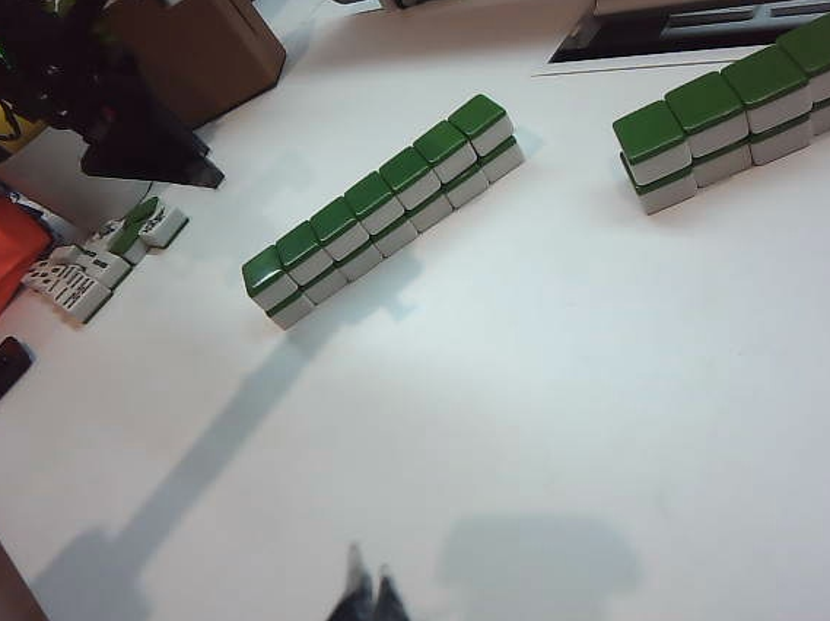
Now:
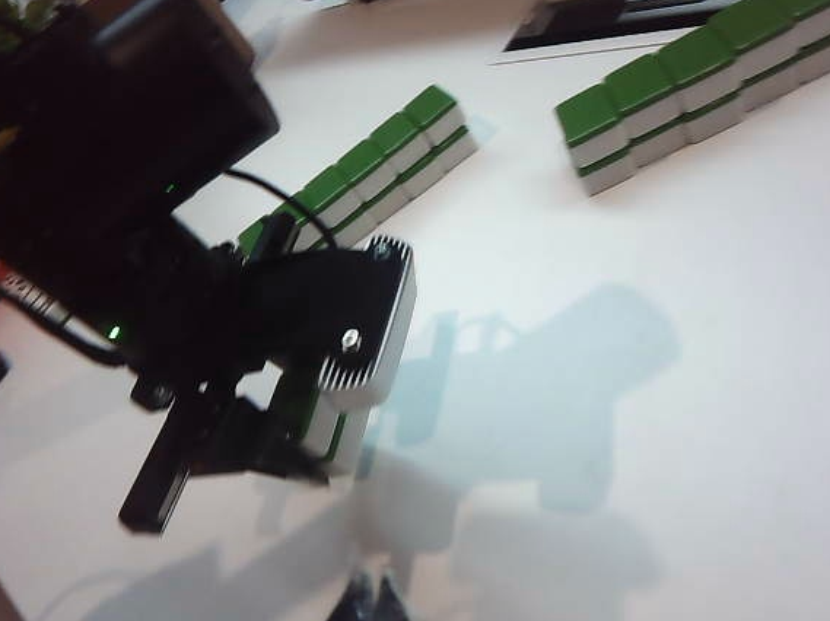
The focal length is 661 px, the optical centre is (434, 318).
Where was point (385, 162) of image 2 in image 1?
[431, 171]
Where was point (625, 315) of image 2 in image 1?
[689, 339]
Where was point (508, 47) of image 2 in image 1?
[553, 59]
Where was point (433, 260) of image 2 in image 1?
[482, 271]
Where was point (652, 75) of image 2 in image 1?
[719, 93]
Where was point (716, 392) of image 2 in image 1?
[792, 425]
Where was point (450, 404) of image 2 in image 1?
[500, 423]
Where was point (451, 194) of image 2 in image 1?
[497, 206]
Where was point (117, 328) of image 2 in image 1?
moved
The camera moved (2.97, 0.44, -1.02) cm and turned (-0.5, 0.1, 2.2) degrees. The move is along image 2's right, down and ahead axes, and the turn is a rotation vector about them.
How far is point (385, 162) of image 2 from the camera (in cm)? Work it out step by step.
In image 1: (431, 171)
Lens distortion: small
Without the rotation = (431, 171) rotated by (0.5, -0.1, -2.2) degrees = (424, 165)
Disparity in x = 424 - 385 = 39 px
Pixels from centre = 424 - 434 = -10 px
Depth = (focal length × move right - pixels from centre × move ahead) / disparity = (661 × 2.97 - (-10) × (-1.02)) / 39 = (1963.17 - 10.2) / 39 = 1952.97 / 39 = 50.1 cm
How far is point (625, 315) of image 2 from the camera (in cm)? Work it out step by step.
In image 1: (689, 339)
Lens distortion: small
Without the rotation = (689, 339) rotated by (0.5, -0.1, -2.2) degrees = (688, 323)
Disparity in x = 688 - 625 = 63 px
Pixels from centre = 688 - 434 = 254 px
Depth = (focal length × move right - pixels from centre × move ahead) / disparity = (661 × 2.97 - 254 × (-1.02)) / 63 = (1963.17 - (-259.08)) / 63 = 2222.25 / 63 = 35.3 cm
